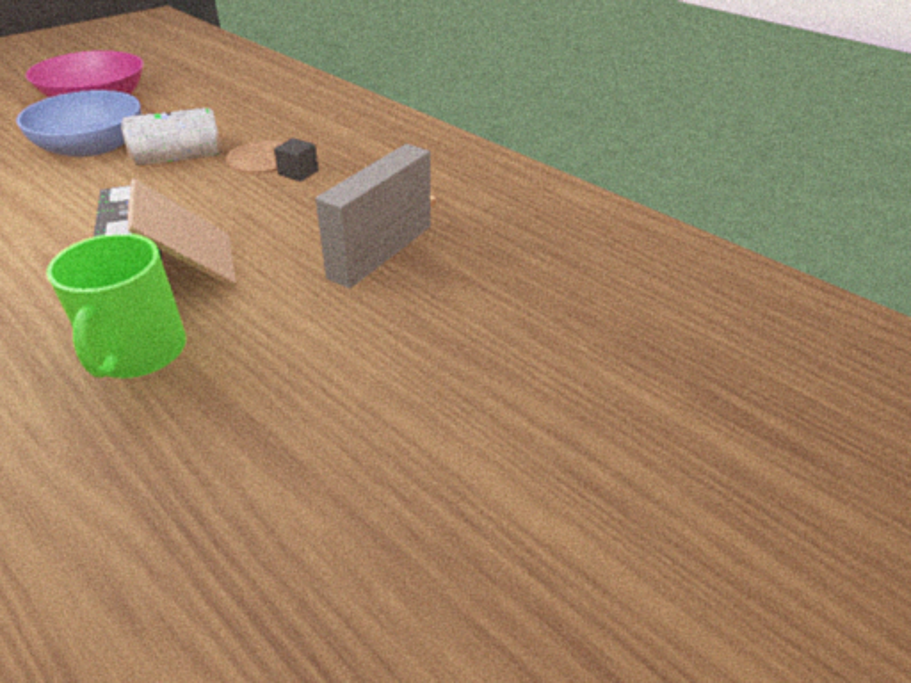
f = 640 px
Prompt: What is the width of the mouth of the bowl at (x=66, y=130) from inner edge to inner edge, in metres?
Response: 0.158 m

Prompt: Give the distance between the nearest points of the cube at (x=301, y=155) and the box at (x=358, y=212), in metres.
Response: 0.182 m

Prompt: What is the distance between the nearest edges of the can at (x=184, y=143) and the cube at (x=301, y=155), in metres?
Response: 0.096 m

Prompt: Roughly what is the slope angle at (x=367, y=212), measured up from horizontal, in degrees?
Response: 90°

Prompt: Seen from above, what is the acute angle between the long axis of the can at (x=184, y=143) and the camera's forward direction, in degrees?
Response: 68°

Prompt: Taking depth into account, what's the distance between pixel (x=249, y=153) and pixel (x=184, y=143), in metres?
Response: 0.092 m

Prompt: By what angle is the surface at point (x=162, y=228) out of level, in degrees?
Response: 46°

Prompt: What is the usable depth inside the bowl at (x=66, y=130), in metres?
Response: 0.042 m

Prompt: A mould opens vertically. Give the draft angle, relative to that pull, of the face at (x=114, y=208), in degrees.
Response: 90°

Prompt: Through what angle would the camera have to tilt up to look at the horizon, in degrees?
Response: 42°

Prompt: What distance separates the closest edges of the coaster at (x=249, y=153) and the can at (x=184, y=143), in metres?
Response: 0.009 m

